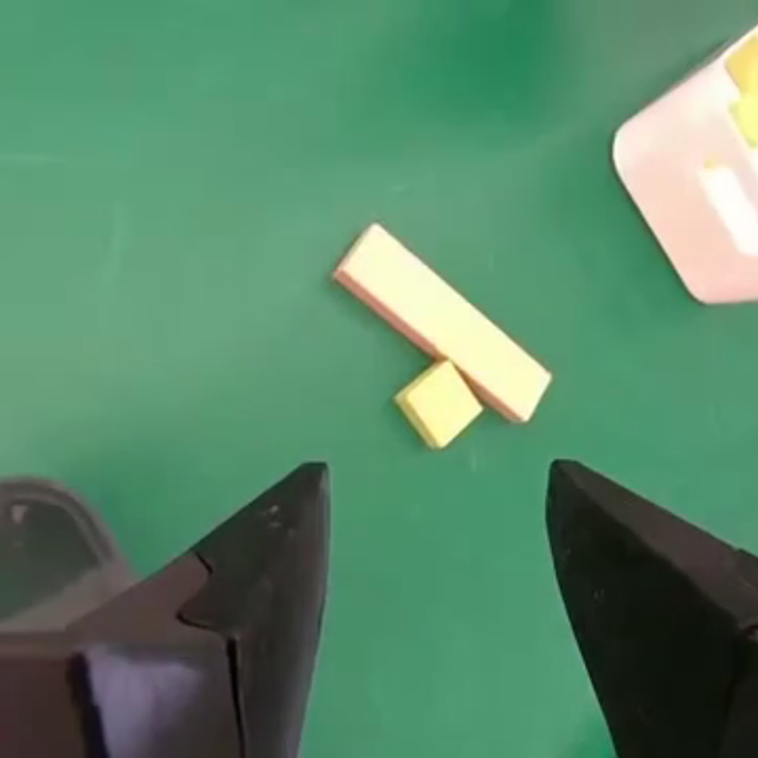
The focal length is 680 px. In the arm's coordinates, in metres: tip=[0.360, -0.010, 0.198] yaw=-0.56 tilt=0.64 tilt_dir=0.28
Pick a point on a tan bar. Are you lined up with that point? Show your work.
Tan bar: pixel (443, 321)
Where the gripper would land, going straight down: (187, 479)
Offset right in the image ≈ 0.113 m
Offset up in the image ≈ 0.074 m
Image right, in the arm's axes = (cos(yaw), sin(yaw)) = (cos(-0.56), sin(-0.56)) = (0.847, -0.531)
Image up, in the arm's axes = (-sin(yaw), cos(yaw)) = (0.531, 0.847)
Move = offset right × image right + offset up × image up = 0.113 × (0.847, -0.531) + 0.074 × (0.531, 0.847) = (0.135, 0.003) m
Goal = tip + move = (0.360, -0.010) + (0.135, 0.003) = (0.495, -0.007) m
Distance to move = √(0.135² + 0.003²) = 0.135 m
Lined up (within 0.02 m)? 0.135 ≥ 0.02, so no
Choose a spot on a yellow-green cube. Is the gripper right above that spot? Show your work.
Yellow-green cube: pixel (436, 401)
Where the gripper would land, going straight down: (187, 479)
Offset right in the image ≈ 0.111 m
Offset up in the image ≈ 0.036 m
Image right, in the arm's axes = (cos(yaw), sin(yaw)) = (cos(-0.56), sin(-0.56)) = (0.847, -0.531)
Image up, in the arm's axes = (-sin(yaw), cos(yaw)) = (0.531, 0.847)
Move = offset right × image right + offset up × image up = 0.111 × (0.847, -0.531) + 0.036 × (0.531, 0.847) = (0.113, -0.028) m
Goal = tip + move = (0.360, -0.010) + (0.113, -0.028) = (0.473, -0.038) m
Distance to move = √(0.113² + (-0.028)²) = 0.116 m
Lined up (within 0.02 m)? 0.116 ≥ 0.02, so no
